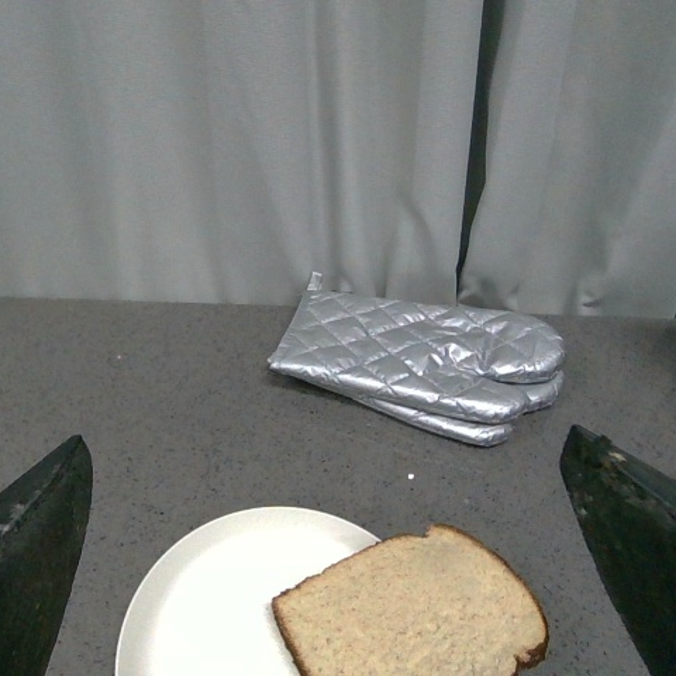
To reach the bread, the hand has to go right.
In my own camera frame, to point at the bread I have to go down.
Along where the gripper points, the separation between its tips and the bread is 12.2 centimetres.
